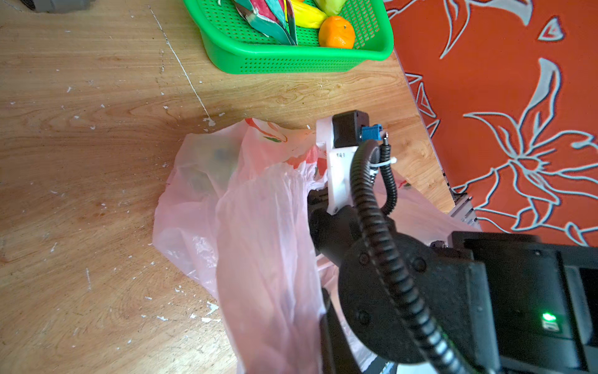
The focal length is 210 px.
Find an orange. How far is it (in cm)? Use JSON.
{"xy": [337, 33], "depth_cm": 40.9}
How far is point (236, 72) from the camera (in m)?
0.335
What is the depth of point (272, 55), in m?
0.276
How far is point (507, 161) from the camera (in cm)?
53.8
